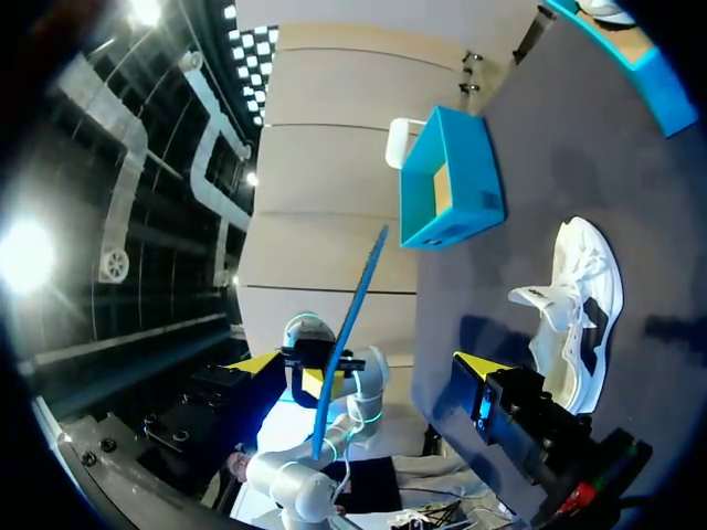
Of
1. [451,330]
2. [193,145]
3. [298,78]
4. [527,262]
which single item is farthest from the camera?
[193,145]

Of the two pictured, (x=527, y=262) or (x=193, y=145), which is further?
(x=193, y=145)

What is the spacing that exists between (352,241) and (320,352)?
1561 mm

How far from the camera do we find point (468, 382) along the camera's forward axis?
0.284 feet

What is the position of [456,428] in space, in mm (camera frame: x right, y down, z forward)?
(259, 466, 539)

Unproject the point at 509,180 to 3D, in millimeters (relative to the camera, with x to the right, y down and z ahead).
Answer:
(307, -199, 414)

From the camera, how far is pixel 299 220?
1.834m

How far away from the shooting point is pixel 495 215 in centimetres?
44.0

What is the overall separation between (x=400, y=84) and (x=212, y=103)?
436.7cm

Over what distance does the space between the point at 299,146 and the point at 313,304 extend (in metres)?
1.326

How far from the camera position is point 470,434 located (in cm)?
46.7

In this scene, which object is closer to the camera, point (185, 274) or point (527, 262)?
point (527, 262)

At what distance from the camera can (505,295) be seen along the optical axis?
17.28 inches

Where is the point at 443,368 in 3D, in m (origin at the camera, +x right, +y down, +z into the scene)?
(0.245, 0.319, 0.695)

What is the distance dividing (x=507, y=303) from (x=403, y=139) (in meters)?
1.640

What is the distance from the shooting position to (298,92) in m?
1.520

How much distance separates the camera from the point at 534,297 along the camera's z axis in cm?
18.3

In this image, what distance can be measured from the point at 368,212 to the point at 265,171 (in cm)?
97.8

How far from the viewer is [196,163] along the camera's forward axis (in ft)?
11.285

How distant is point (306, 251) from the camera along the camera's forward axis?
1746 mm

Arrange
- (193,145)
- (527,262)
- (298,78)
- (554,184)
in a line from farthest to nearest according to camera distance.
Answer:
1. (193,145)
2. (298,78)
3. (527,262)
4. (554,184)

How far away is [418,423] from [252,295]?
202.6 centimetres

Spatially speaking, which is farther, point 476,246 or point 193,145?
point 193,145
